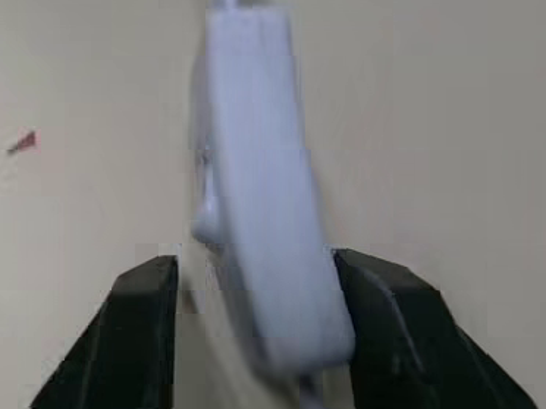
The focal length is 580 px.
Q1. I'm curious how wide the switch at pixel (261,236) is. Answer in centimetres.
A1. The real width of the switch at pixel (261,236) is roughly 1.8 cm.

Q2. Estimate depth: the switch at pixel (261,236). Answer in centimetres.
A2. In this image, the depth of the switch at pixel (261,236) is roughly 8.1 cm.

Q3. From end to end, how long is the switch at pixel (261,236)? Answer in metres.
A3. The maximum extent of the switch at pixel (261,236) is roughly 0.056 m.

